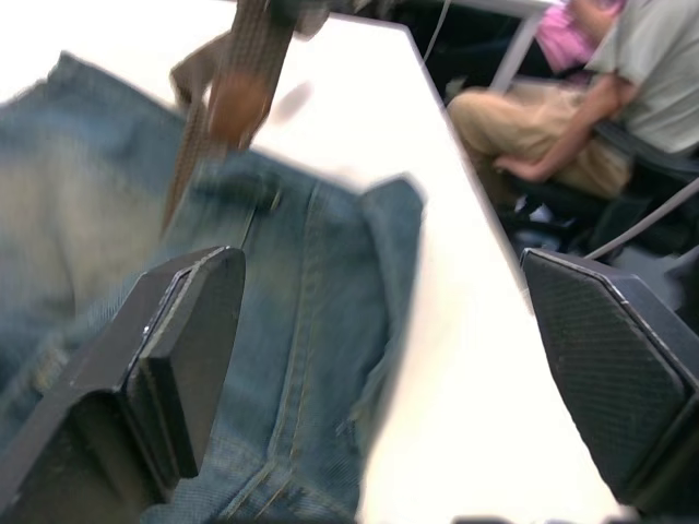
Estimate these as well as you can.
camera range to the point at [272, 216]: 268 mm.
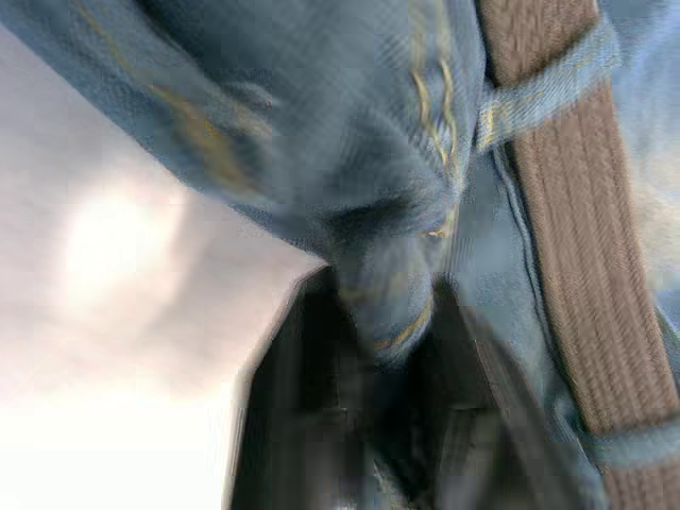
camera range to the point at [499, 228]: 112 mm.
